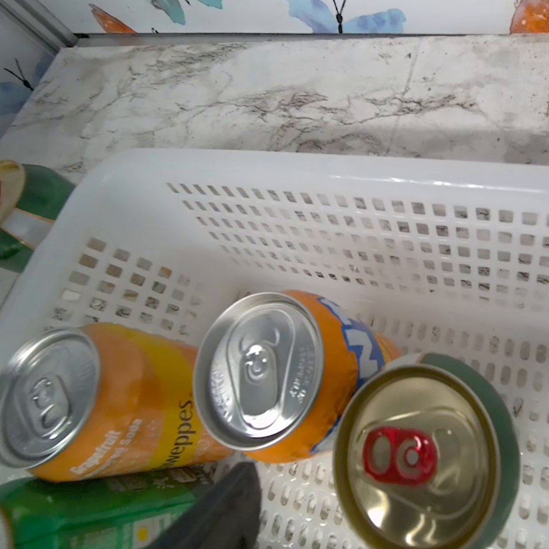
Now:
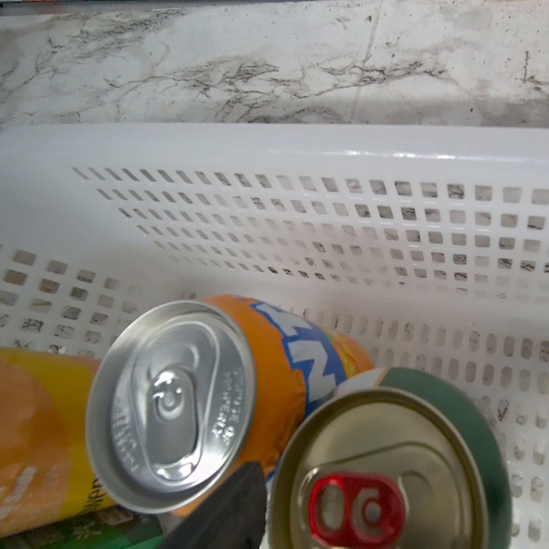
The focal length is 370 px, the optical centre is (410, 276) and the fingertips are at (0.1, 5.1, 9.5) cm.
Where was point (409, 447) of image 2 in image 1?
[441, 411]
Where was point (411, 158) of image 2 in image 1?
[447, 186]
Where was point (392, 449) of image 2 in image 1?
[428, 412]
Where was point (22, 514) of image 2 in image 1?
[128, 457]
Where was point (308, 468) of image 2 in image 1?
[362, 424]
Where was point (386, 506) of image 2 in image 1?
[422, 453]
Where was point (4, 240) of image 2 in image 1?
[108, 240]
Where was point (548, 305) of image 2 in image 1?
out of view
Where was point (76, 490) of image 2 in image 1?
[163, 444]
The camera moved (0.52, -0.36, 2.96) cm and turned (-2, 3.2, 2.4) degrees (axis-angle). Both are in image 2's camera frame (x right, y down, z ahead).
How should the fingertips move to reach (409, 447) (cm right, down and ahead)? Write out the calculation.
Same point in image 1: (441, 411)
Lens distortion: small
With the camera's turn undone = (441, 411) rotated by (2, -3.2, -2.4) degrees = (425, 395)
Shift in y = 395 − 447 = -52 px
Pixels from centre = 395 − 276 = 119 px
Depth = (focal length × move down − pixels from centre × move ahead) / shift = (370 × (-0.36) − 119 × 2.96) / (-52) = (-133.2 − 352.24) / (-52) = -485.44 / (-52) = 9.3 cm
Right of the camera ≈ 0.0 cm
Down from the camera ≈ 4.0 cm
From the fingertips = (right, down, depth) − fingertips = (0.0, 4.0, 9.3) − (0.1, 5.1, 9.5) = (-0.1, -1.1, -0.2) cm
Between the fingers? maybe
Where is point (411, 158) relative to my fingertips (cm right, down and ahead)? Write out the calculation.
Same point in image 1: (447, 186)
Lens distortion: small
With the camera's turn undone = (447, 186) rotated by (2, -3.2, -2.4) degrees = (422, 172)
Shift in y = 172 − 158 = 14 px
Pixels from centre = 172 − 276 = -104 px
Depth = (focal length × move down − pixels from centre × move ahead) / shift = (370 × (-0.36) − (-104) × 2.96) / 14 = (-133.2 − (-307.84)) / 14 = 174.64 / 14 = 12.5 cm
Right of the camera ≈ 0.0 cm
Down from the camera ≈ -3.7 cm
From the fingertips = (right, down, depth) − fingertips = (0.0, -3.7, 12.5) − (0.1, 5.1, 9.5) = (-0.1, -8.8, 3.0) cm
Between the fingers? no
